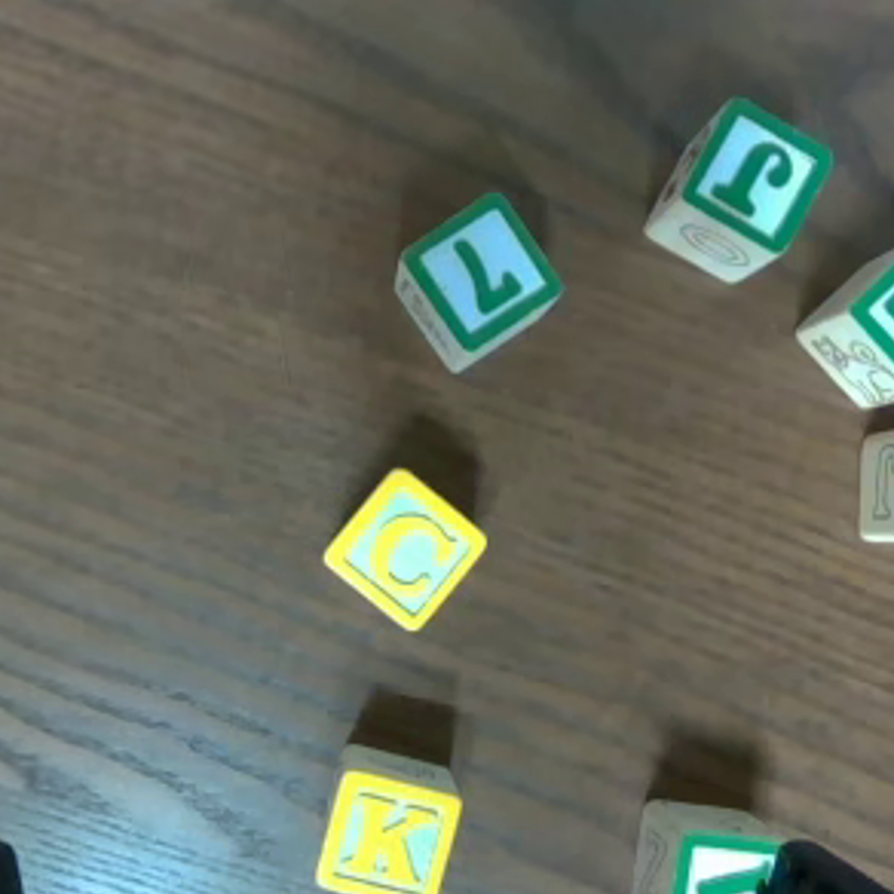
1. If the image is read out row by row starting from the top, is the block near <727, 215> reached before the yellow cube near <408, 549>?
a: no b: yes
b: yes
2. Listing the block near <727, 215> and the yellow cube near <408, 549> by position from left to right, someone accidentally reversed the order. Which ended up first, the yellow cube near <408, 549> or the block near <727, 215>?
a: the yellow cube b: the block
b: the block
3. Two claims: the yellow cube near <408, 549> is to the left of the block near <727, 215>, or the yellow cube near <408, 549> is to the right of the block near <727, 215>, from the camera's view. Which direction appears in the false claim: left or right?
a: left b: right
b: right
